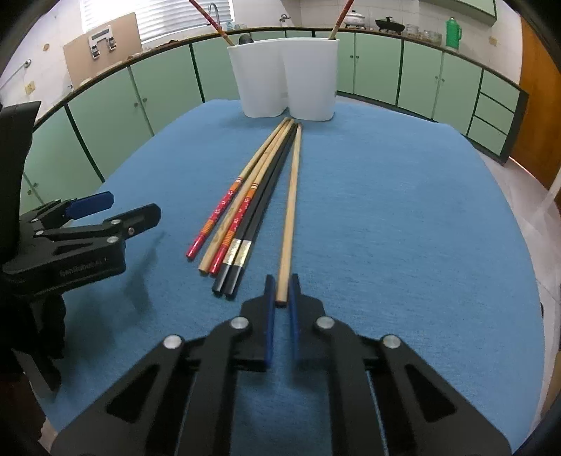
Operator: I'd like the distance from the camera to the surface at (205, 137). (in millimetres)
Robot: The camera is 278 mm from the surface at (205, 137).
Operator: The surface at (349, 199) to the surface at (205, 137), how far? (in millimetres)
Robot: That's roughly 225 mm.
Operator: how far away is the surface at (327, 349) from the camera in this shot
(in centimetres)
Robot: About 6.8 cm.
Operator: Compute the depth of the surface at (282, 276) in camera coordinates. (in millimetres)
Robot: 128 mm.
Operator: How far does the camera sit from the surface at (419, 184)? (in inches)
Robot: I'd say 7.1 in.
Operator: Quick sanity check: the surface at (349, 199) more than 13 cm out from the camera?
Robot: Yes
